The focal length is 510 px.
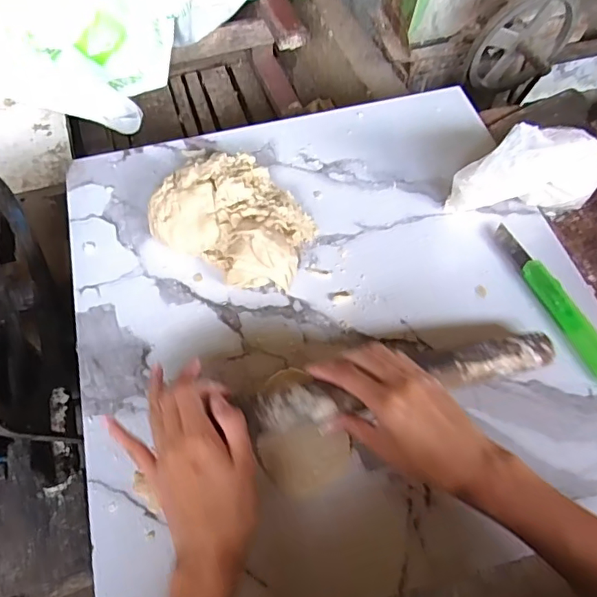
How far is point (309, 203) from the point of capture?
21.85 inches

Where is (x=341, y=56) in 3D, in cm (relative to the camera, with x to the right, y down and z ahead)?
(8.4, -49.0, 101.1)

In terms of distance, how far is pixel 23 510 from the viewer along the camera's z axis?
0.601 metres

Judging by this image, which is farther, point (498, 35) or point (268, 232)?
point (498, 35)

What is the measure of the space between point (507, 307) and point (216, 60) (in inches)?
38.57

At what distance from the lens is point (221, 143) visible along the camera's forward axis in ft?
1.927

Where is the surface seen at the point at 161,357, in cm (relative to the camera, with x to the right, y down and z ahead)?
(-12.9, 5.4, 46.6)

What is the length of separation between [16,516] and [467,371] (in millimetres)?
544

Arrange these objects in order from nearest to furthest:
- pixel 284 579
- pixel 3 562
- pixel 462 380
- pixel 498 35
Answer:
pixel 284 579
pixel 462 380
pixel 3 562
pixel 498 35

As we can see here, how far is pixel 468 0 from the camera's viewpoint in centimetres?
89.5

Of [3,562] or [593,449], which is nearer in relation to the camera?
[593,449]

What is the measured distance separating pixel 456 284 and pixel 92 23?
31.06 inches

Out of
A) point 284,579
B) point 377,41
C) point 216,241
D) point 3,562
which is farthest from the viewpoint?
point 377,41

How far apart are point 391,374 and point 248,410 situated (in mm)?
109

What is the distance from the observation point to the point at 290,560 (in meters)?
0.397

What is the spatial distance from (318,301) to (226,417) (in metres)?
0.173

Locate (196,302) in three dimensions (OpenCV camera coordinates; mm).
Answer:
(-102, 4, 494)

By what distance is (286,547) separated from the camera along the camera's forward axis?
15.77 inches

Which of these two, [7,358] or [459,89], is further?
[459,89]

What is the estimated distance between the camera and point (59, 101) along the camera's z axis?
34.29 inches

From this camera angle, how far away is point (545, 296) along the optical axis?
0.502m

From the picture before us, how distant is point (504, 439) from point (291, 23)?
794 millimetres

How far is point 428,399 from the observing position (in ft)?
1.206
